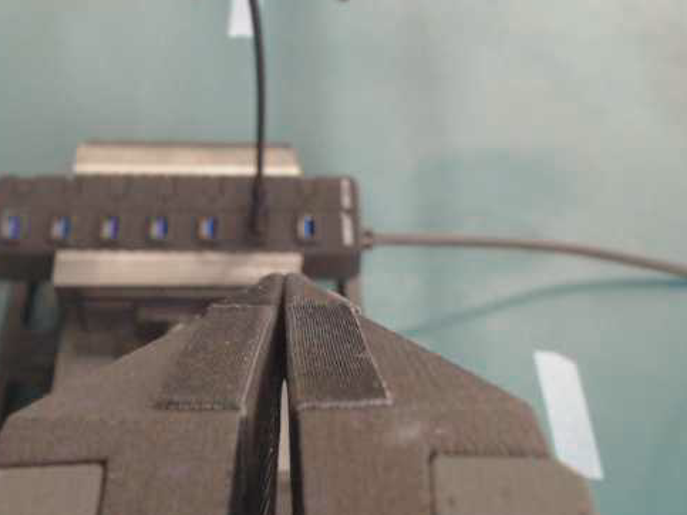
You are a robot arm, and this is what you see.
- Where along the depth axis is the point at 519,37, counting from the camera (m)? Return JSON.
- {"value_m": 0.566}
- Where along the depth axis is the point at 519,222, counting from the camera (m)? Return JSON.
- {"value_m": 0.471}
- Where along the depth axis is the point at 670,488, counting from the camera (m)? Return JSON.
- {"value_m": 0.384}
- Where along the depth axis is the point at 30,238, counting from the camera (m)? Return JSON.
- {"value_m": 0.380}
